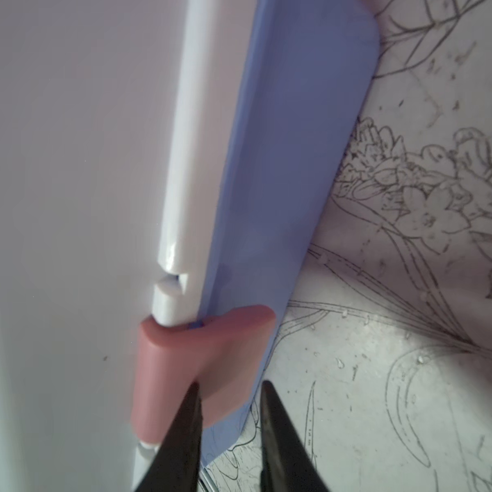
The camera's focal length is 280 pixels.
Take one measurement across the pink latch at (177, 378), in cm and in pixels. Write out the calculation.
Physical span ~ 4.8 cm
Edges: (134, 384), (258, 369)
Span in pixels = sqrt((258 - 134)**2 + (384 - 369)**2) = 125 px
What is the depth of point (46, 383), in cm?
7.8
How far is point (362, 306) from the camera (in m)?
0.12
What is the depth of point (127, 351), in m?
0.09
